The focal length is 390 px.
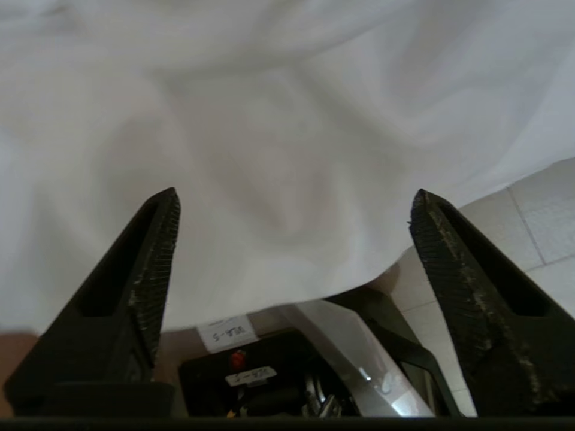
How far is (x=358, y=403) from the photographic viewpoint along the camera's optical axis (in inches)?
24.87

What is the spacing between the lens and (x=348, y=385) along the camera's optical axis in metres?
0.632

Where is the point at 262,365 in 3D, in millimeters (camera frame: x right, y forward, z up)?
(-46, 683, -266)

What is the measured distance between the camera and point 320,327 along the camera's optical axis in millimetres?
624

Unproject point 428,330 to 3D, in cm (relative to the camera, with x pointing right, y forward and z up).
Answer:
(30.7, 85.8, -25.1)

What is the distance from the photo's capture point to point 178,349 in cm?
73.2

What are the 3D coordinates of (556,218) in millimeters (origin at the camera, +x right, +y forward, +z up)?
(486, 720, -5)

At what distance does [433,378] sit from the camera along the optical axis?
0.641m

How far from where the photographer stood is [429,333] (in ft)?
2.822

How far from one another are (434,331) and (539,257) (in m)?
0.257

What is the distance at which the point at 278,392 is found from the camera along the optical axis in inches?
28.05

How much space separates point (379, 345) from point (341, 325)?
68mm

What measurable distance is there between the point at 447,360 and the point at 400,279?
0.217m

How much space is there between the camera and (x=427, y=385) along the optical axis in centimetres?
64.0

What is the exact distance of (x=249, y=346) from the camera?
2.211ft
